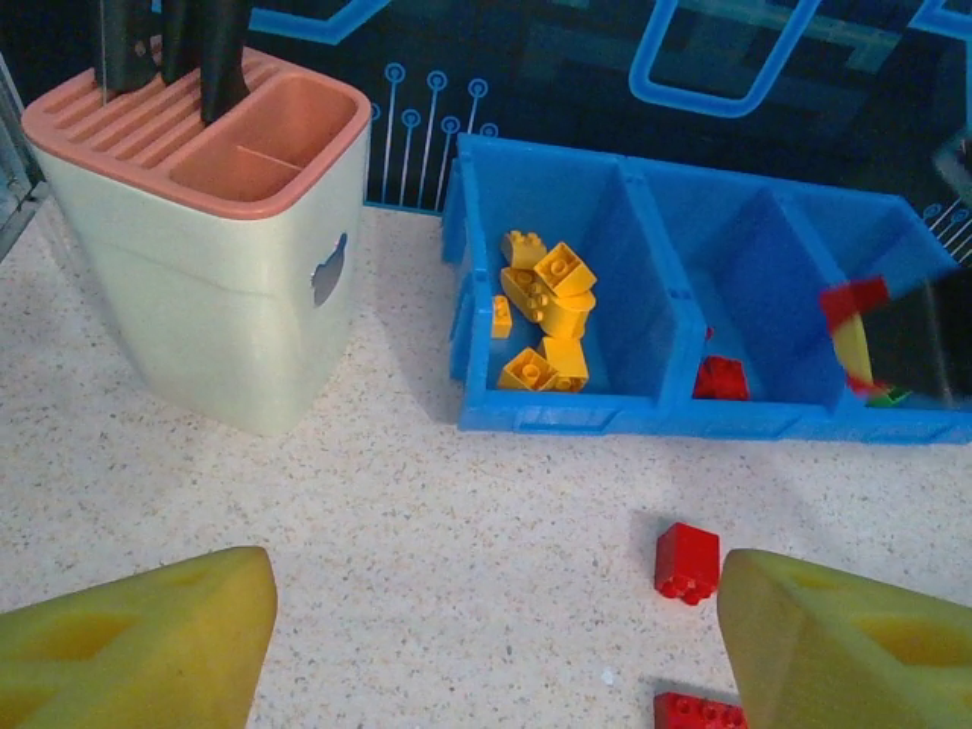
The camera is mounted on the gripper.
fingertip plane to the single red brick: 0.219 m.
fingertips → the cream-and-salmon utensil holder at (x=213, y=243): 0.234 m.
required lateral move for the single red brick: Right.
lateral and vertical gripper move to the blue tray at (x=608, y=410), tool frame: Right: 0.080 m, then down: 0.148 m.
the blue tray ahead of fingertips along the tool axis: 0.293 m.
